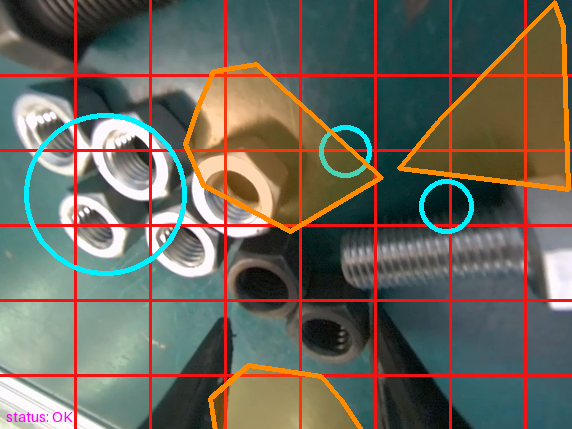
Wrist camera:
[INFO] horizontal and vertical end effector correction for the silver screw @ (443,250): Right by 3 cm / up by 5 cm.
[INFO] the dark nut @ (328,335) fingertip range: 1 cm.
